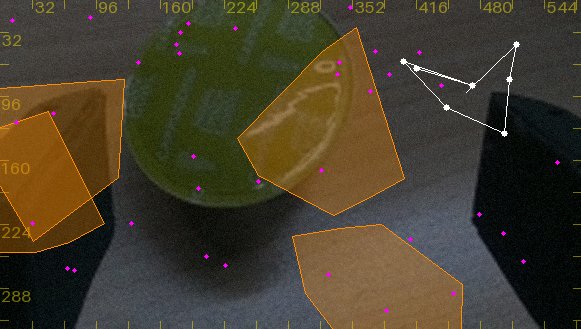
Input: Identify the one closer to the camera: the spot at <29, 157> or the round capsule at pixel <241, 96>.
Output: spot at <29, 157>
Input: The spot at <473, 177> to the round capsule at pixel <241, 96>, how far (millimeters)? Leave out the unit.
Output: 81
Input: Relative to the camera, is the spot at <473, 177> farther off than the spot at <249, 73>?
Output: yes
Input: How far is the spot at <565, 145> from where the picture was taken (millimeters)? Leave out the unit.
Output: 87
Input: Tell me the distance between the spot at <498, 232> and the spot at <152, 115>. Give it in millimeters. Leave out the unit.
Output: 72
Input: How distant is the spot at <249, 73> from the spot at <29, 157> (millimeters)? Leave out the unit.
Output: 58
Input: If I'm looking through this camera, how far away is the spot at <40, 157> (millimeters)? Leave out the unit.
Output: 79
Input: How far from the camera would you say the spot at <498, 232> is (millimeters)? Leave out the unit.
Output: 105
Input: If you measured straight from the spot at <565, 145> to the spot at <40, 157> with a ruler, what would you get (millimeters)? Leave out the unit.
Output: 72
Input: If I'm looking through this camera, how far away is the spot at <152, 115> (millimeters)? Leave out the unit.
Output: 128
